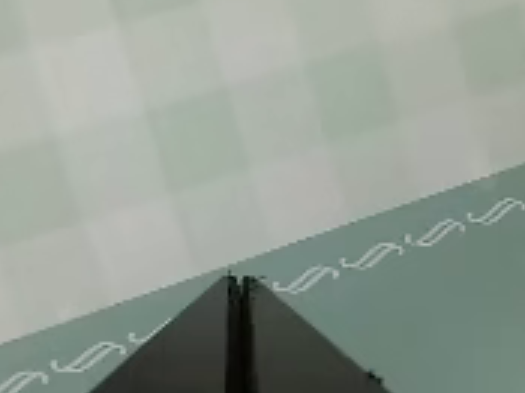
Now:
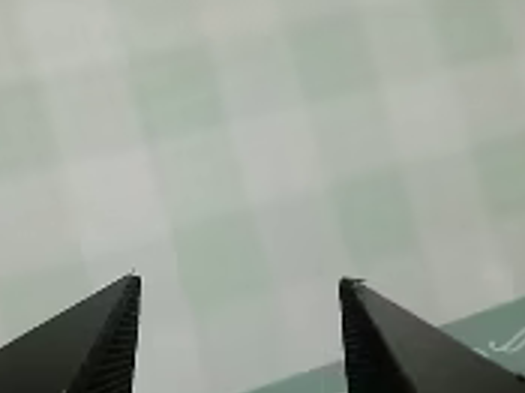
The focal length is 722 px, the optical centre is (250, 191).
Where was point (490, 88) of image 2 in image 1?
out of view
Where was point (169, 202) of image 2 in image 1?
[142, 83]
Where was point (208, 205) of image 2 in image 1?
[182, 85]
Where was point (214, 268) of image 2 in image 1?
[190, 149]
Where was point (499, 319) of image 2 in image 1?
[478, 195]
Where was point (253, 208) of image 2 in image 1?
[228, 87]
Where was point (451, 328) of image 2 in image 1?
[430, 205]
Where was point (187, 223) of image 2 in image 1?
[161, 104]
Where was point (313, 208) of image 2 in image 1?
[289, 87]
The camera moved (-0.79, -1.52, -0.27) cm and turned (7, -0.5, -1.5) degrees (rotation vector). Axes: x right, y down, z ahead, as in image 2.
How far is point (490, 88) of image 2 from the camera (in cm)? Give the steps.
Same point in image 1: out of view, so can't triangulate
Estimated depth ~ 37.0 cm
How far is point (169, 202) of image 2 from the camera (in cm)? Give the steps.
Same point in image 1: (142, 83)
Lens distortion: small
With the camera's turn undone = (142, 83) rotated by (-7, 0.5, 1.5) degrees = (151, 169)
Parallax in y = 169 - 202 = -33 px
Pixels from centre = 169 - 191 = -22 px
Depth = (focal length * move down - pixels from centre * move ahead) / parallax = (722 * (-1.52) - (-22) * (-0.27)) / (-33) = (-1097.44 - 5.94) / (-33) = -1103.38 / (-33) = 33.4 cm
